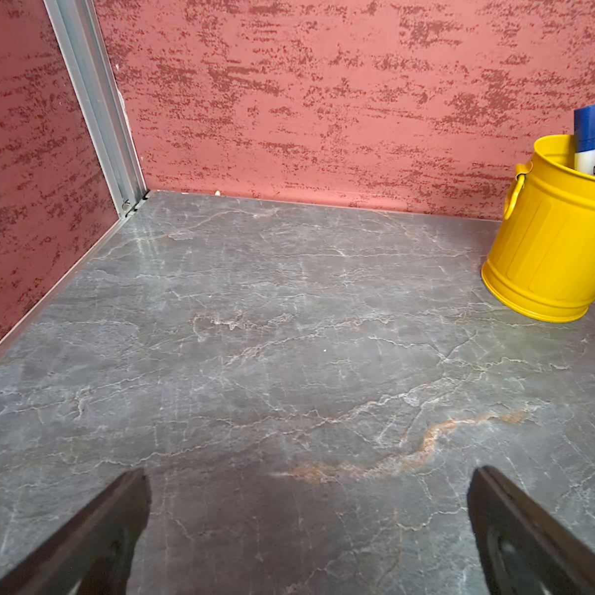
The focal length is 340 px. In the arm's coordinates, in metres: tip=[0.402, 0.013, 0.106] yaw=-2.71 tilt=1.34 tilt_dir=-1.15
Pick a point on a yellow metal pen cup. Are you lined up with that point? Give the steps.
Yellow metal pen cup: pixel (577, 219)
Spot straight below the gripper: (298, 577)
Error right in the picture: about 0.192 m
Error up in the picture: about 0.171 m
Picture right, in the arm's axes = (cos(yaw), sin(yaw)) = (cos(-2.71), sin(-2.71)) = (-0.908, -0.418)
Picture up, in the arm's axes = (-sin(yaw), cos(yaw)) = (0.418, -0.908)
Move = error right * picture right + error up * picture up = 0.192 * (-0.908, -0.418) + 0.171 * (0.418, -0.908) = (-0.103, -0.236) m
Target = tip + move = (0.402, 0.013) + (-0.103, -0.236) = (0.299, -0.223) m
Length of the move = sqrt((-0.103)^2 + (-0.236)^2) = 0.257 m
Lined up (within 0.02 m)? 0.257 >= 0.02, so no
